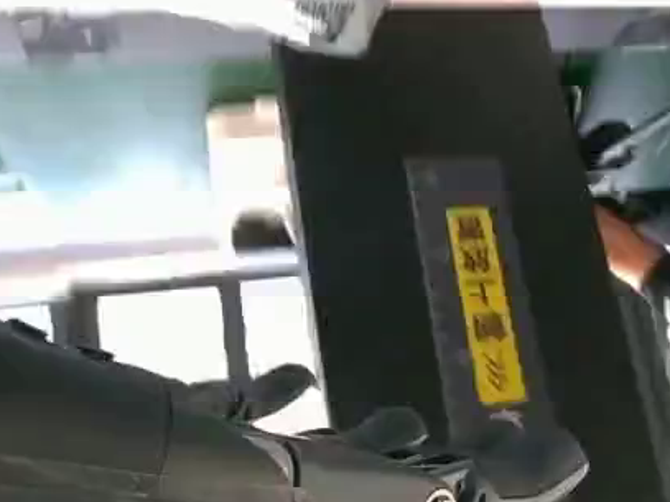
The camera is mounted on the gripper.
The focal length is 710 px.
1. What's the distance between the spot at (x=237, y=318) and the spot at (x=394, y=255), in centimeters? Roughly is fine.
239
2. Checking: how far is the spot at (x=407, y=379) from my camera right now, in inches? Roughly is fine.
12
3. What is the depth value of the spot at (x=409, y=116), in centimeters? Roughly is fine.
36
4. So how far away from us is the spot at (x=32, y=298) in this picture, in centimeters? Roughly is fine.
261
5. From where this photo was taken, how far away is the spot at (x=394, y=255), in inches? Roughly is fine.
13
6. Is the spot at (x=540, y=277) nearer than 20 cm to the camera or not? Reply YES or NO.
NO
